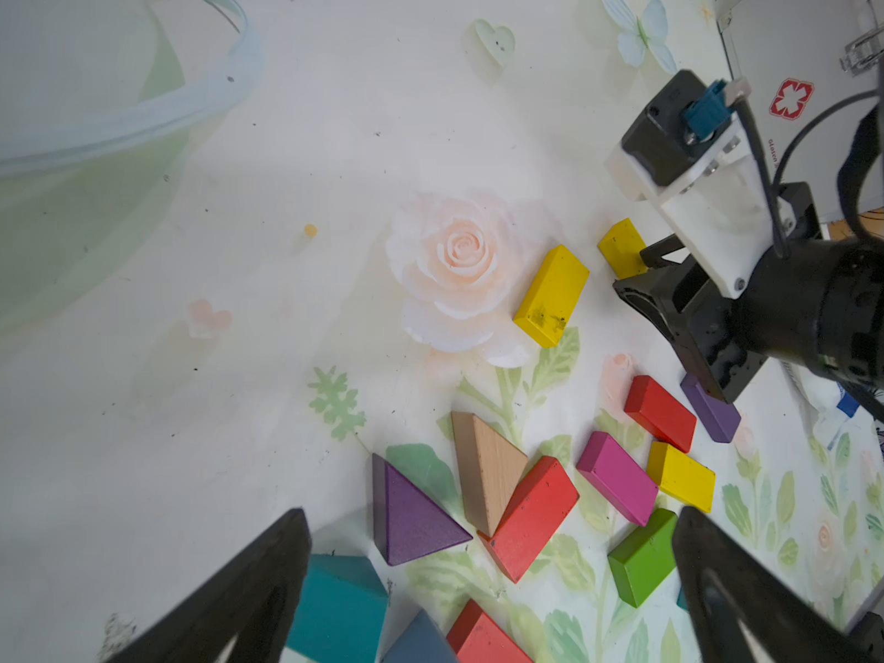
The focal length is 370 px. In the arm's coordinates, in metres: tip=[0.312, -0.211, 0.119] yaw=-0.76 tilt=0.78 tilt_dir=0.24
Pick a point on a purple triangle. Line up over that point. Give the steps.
Purple triangle: at (407, 516)
Going straight down, the gripper lands at: (393, 459)
Offset right in the picture: about 0.000 m
Offset up in the picture: about -0.019 m
Picture right, in the arm's axes = (cos(yaw), sin(yaw)) = (cos(-0.76), sin(-0.76)) = (0.725, -0.689)
Picture up, in the arm's axes = (-sin(yaw), cos(yaw)) = (0.689, 0.725)
Move = offset right * picture right + offset up * picture up = 0.000 * (0.725, -0.689) + (-0.019) * (0.689, 0.725) = (-0.013, -0.014) m
Goal = tip + move = (0.312, -0.211) + (-0.013, -0.014) = (0.299, -0.225) m
Distance to move = sqrt((-0.013)^2 + (-0.014)^2) = 0.019 m
Already lined up (within 0.02 m)? 0.019 < 0.02, so yes
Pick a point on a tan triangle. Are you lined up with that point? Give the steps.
Tan triangle: at (485, 468)
Going straight down, the gripper lands at: (393, 459)
Offset right in the picture: about 0.040 m
Offset up in the picture: about -0.004 m
Picture right, in the arm's axes = (cos(yaw), sin(yaw)) = (cos(-0.76), sin(-0.76)) = (0.725, -0.689)
Picture up, in the arm's axes = (-sin(yaw), cos(yaw)) = (0.689, 0.725)
Move = offset right * picture right + offset up * picture up = 0.040 * (0.725, -0.689) + (-0.004) * (0.689, 0.725) = (0.026, -0.030) m
Goal = tip + move = (0.312, -0.211) + (0.026, -0.030) = (0.338, -0.241) m
Distance to move = sqrt(0.026^2 + (-0.030)^2) = 0.040 m
Lined up (within 0.02 m)? 0.040 >= 0.02, so no
